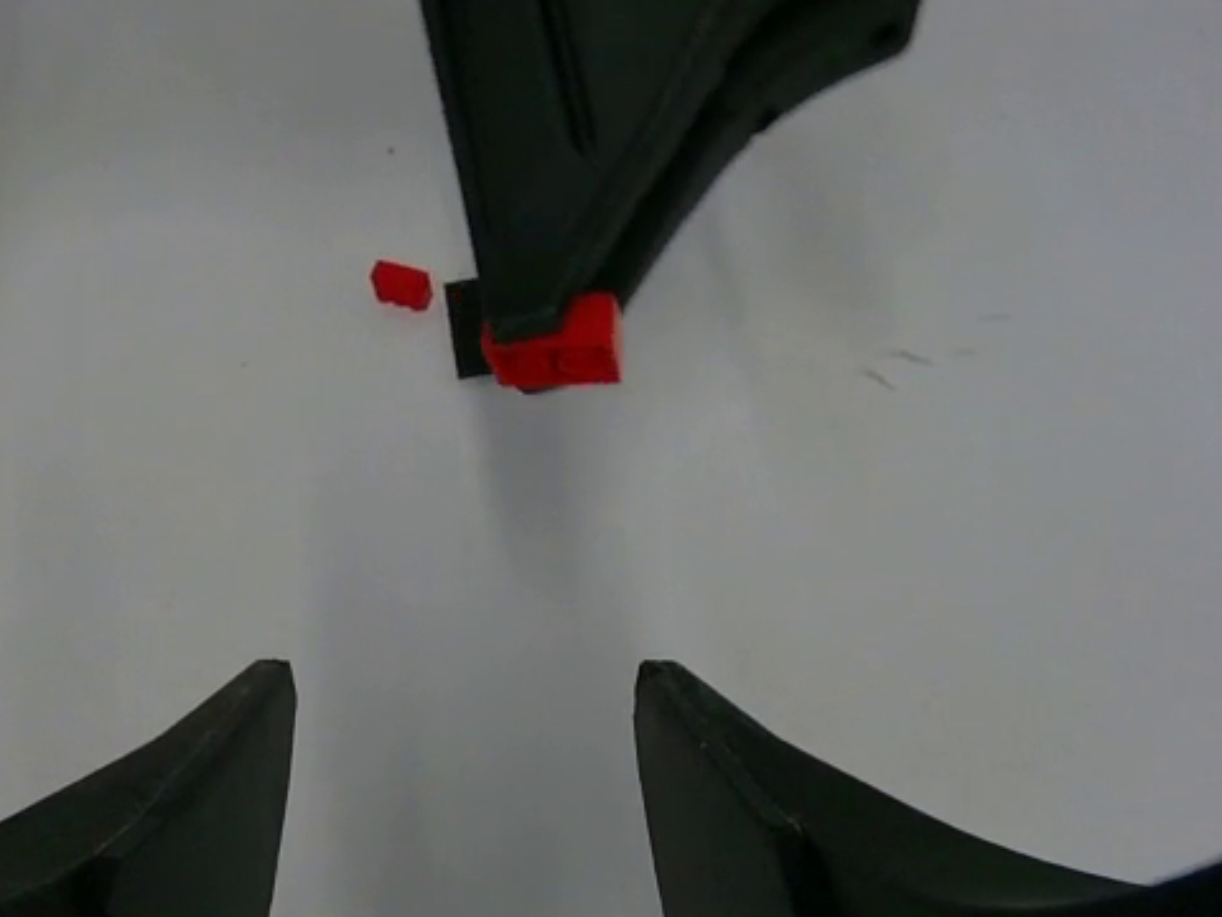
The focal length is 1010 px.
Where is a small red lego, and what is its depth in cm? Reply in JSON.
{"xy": [400, 284], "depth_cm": 42.3}
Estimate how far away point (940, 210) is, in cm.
42.8
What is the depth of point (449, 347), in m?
0.421
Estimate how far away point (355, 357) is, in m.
0.423
